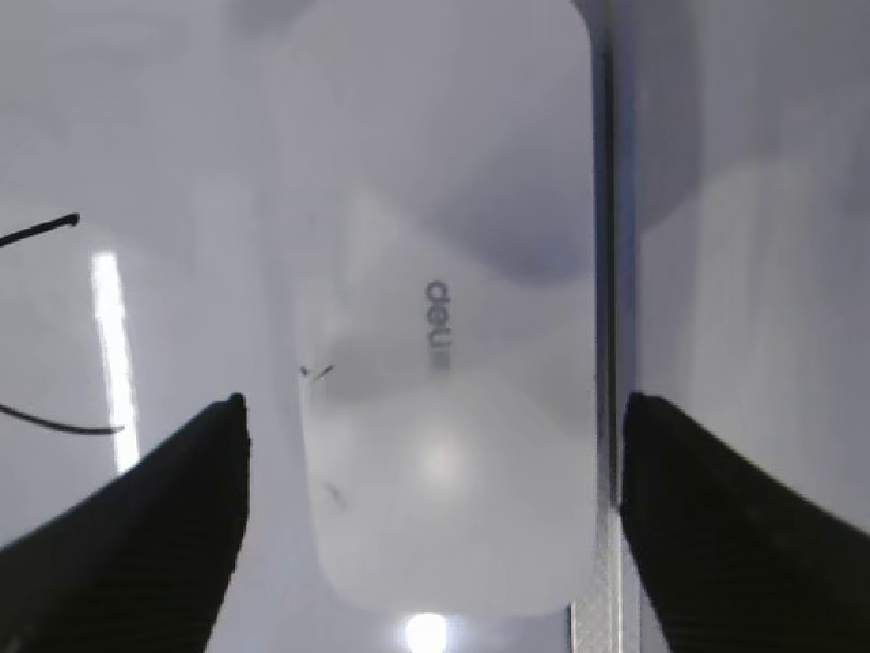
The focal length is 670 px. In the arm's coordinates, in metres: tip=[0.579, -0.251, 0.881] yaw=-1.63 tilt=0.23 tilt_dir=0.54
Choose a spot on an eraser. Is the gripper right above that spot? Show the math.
Eraser: pixel (442, 313)
Where the gripper would land: (441, 403)
Error right in the image: about 0.000 m
Error up in the image: about 0.019 m
Image right, in the arm's axes = (cos(yaw), sin(yaw)) = (cos(-1.63), sin(-1.63)) = (-0.059, -0.998)
Image up, in the arm's axes = (-sin(yaw), cos(yaw)) = (0.998, -0.059)
Move = error right * image right + error up * image up = 0.000 * (-0.059, -0.998) + 0.019 * (0.998, -0.059) = (0.019, -0.001) m
Goal = tip + move = (0.579, -0.251) + (0.019, -0.001) = (0.598, -0.252) m
Distance to move = sqrt(0.019^2 + (-0.001)^2) = 0.019 m
Lined up (within 0.02 m)? 0.019 < 0.02, so yes
